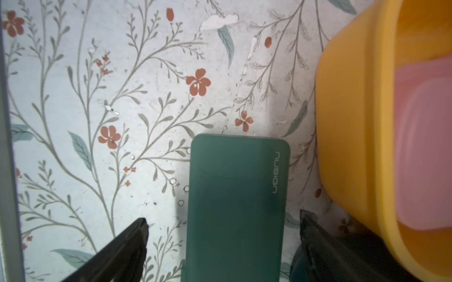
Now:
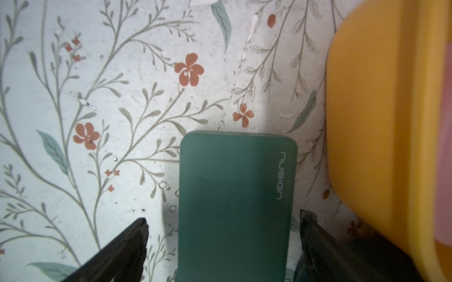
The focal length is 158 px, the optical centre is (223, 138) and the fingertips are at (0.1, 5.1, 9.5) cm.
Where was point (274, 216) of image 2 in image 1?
[271, 208]
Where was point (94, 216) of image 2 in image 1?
[112, 208]
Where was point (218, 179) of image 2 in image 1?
[222, 175]
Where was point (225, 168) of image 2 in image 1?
[228, 165]
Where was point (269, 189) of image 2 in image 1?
[266, 184]
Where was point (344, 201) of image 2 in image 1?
[333, 198]
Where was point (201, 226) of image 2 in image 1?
[207, 216]
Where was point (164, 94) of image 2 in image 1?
[176, 102]
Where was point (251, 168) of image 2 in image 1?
[250, 166]
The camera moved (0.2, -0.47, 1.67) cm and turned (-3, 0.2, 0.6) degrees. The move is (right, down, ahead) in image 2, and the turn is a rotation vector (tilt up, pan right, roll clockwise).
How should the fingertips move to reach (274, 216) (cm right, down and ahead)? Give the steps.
In image 1: (271, 208)
Lens distortion: small
Corrected for the turn = (271, 208) rotated by (3, -0.2, -0.6) degrees = (270, 198)
Parallax in y = 198 - 216 = -18 px
Pixels from centre = 198 - 138 = 60 px
Depth = (focal length · move down - pixels from centre · move ahead) / parallax = (158 · (-0.47) - 60 · 1.67) / (-18) = (-74.26 - 100.2) / (-18) = -174.46 / (-18) = 9.7 cm
Right of the camera ≈ 3.1 cm
Down from the camera ≈ 4.5 cm
Offset = (right, down, depth) - fingertips = (3.1, 4.5, 9.7) - (0.1, 5.1, 9.5) = (3.0, -0.6, 0.2) cm
Would closing now pinch that exact spot? maybe
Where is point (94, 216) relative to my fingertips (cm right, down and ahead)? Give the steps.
In image 1: (112, 208)
Lens distortion: small
Corrected for the turn = (112, 208) rotated by (3, -0.2, -0.6) degrees = (114, 200)
Parallax in x = 114 - 94 = 20 px
Pixels from centre = 114 - 223 = -109 px
Depth = (focal length · move right - pixels from centre · move ahead) / parallax = (158 · 0.2 - (-109) · 1.67) / 20 = (31.6 - (-182.03)) / 20 = 213.63 / 20 = 10.7 cm
Right of the camera ≈ -8.8 cm
Down from the camera ≈ 5.0 cm
Offset = (right, down, depth) - fingertips = (-8.8, 5.0, 10.7) - (0.1, 5.1, 9.5) = (-8.9, -0.1, 1.2) cm
Would closing now pinch that exact spot? no
